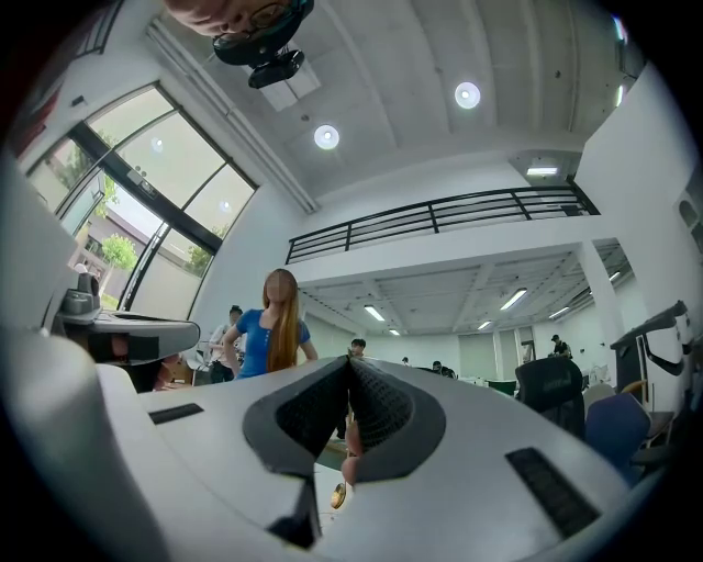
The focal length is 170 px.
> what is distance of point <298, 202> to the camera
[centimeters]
About 393 cm.
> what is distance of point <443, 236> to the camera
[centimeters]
197 cm from the camera.
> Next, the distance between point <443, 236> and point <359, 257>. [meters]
I'd say 1.19 m.
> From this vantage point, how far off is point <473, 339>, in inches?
187 in from the camera.
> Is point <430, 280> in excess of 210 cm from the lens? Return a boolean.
True
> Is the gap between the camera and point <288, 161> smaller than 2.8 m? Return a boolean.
False
